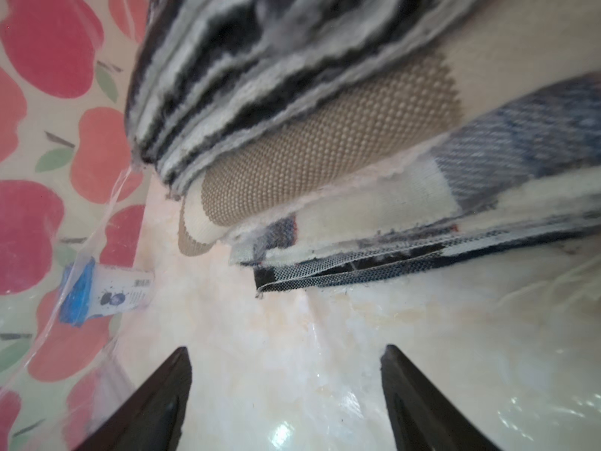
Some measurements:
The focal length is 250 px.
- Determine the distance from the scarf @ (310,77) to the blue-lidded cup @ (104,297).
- The distance is about 433 mm.
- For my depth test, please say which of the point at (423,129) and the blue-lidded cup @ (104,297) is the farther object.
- The blue-lidded cup @ (104,297) is more distant.
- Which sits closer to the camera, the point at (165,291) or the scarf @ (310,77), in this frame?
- Going with the scarf @ (310,77).
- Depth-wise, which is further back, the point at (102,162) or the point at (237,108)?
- The farther one is the point at (102,162).
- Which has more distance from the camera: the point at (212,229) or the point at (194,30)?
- The point at (212,229) sits farther back.
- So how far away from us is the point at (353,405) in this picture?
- I'd say 189 mm.
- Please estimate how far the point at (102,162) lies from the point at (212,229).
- Looks like 525 mm.
